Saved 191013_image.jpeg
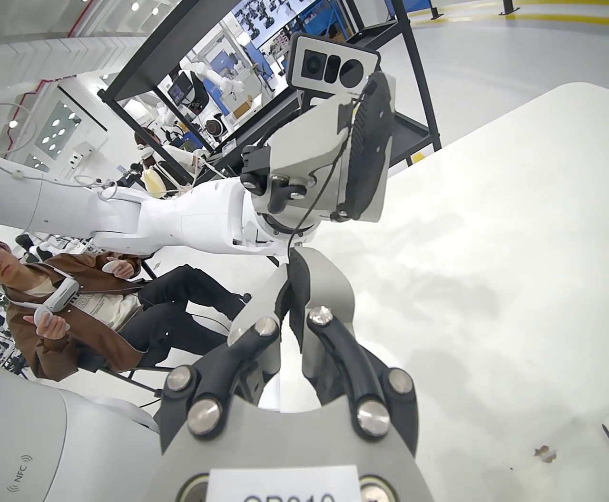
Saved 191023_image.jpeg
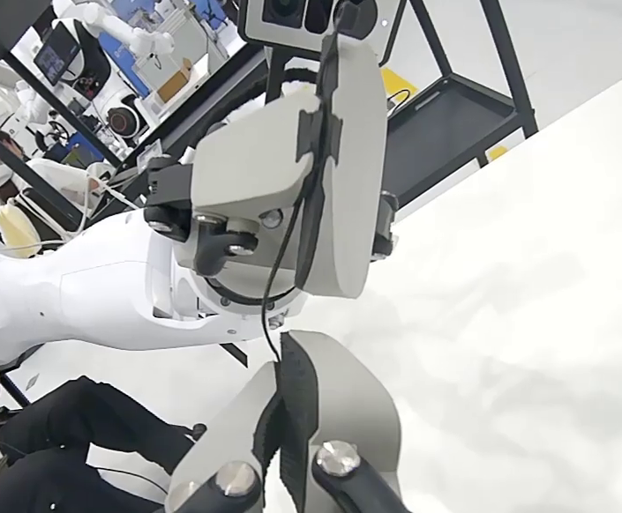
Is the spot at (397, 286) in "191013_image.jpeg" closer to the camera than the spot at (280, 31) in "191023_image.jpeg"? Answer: no
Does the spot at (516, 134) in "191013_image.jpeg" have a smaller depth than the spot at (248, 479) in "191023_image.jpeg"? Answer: no
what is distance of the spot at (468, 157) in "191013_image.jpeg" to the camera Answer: approx. 0.35 m
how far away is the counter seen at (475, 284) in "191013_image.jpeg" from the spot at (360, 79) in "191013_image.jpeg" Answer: approx. 0.24 m
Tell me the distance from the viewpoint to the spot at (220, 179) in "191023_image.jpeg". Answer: approx. 0.12 m
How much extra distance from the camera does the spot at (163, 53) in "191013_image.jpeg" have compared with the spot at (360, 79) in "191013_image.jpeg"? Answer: approx. 0.44 m
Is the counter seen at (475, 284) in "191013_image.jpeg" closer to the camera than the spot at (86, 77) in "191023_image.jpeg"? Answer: yes
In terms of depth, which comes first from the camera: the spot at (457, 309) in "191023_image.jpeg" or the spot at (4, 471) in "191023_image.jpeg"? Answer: the spot at (457, 309) in "191023_image.jpeg"
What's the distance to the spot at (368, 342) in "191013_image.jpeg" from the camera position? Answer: approx. 0.28 m
